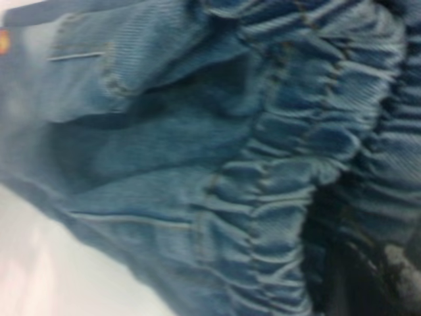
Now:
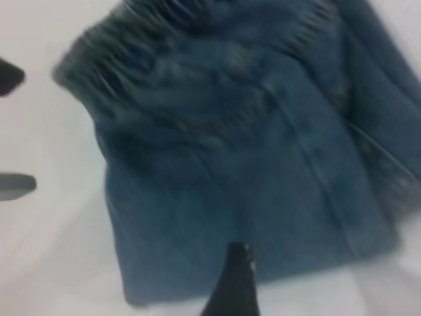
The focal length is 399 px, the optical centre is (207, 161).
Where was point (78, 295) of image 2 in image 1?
out of view
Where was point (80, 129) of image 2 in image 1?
out of view
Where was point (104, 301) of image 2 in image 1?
out of view
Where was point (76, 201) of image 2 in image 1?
out of view
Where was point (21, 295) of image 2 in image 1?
out of view
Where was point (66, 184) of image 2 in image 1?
out of view
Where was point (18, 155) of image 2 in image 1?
out of view
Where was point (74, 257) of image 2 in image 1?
out of view
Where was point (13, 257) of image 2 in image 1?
out of view
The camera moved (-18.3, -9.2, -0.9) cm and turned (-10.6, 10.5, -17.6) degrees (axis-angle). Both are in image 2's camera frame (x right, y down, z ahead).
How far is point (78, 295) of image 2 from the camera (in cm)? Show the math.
In image 1: out of view, so can't triangulate
Depth by eye: about 33.4 cm
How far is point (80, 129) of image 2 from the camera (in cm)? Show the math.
In image 1: out of view, so can't triangulate
Depth by eye: about 37.0 cm
